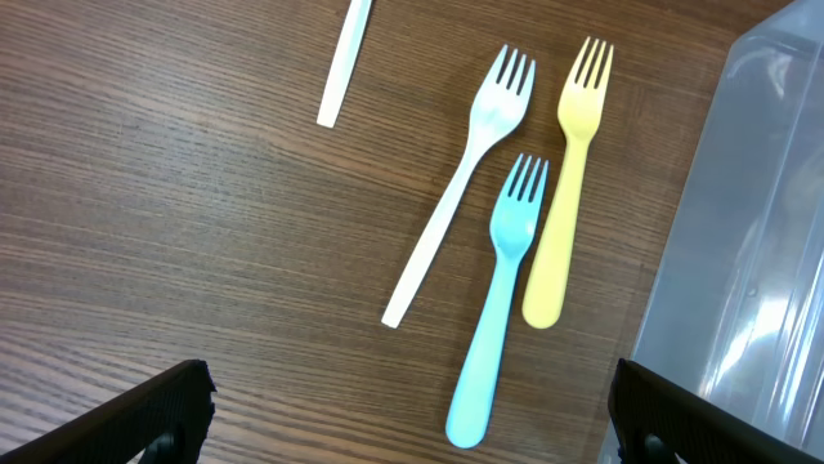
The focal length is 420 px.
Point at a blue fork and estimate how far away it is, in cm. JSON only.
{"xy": [513, 224], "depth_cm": 22.8}
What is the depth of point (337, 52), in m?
0.223
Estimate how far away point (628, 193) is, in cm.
24.2
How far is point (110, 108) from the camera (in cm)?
20.9
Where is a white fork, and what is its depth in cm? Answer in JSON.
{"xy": [502, 98], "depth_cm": 22.0}
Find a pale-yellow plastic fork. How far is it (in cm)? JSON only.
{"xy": [585, 89], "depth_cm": 23.3}
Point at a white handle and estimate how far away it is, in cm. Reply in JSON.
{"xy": [433, 233], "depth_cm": 22.6}
